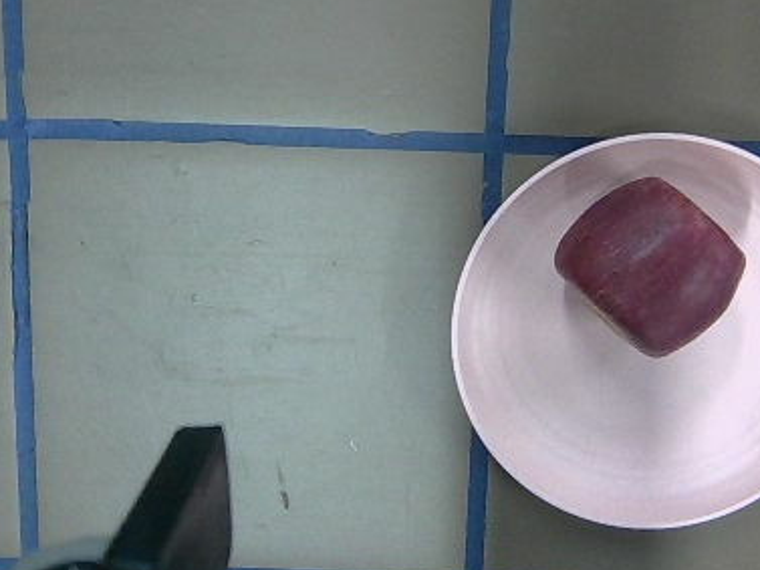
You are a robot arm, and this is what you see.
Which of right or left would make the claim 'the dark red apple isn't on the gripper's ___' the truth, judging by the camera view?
left
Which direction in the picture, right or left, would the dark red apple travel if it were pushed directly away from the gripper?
right
